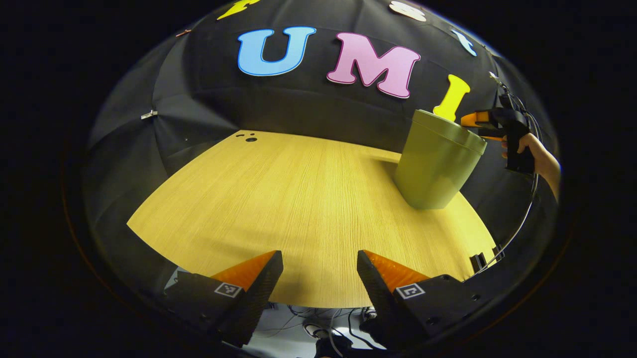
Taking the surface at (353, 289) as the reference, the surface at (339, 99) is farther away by 37.2 cm.
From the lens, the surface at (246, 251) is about 23.6 cm away.
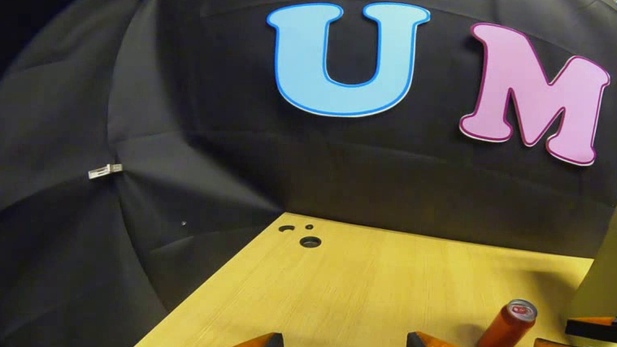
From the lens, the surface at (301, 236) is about 63.8 cm away.
